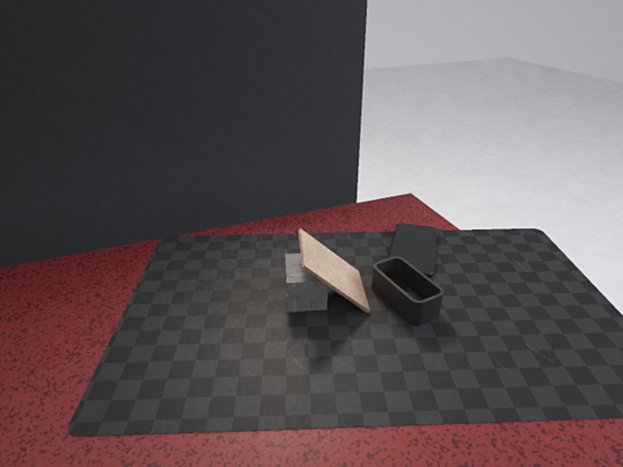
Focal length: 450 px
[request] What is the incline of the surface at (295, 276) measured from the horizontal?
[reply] 0 degrees
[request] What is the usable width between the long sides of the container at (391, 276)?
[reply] 1.7 inches
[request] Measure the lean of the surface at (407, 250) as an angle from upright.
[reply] 90 degrees
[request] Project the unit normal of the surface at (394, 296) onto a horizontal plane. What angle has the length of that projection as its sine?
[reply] 90 degrees
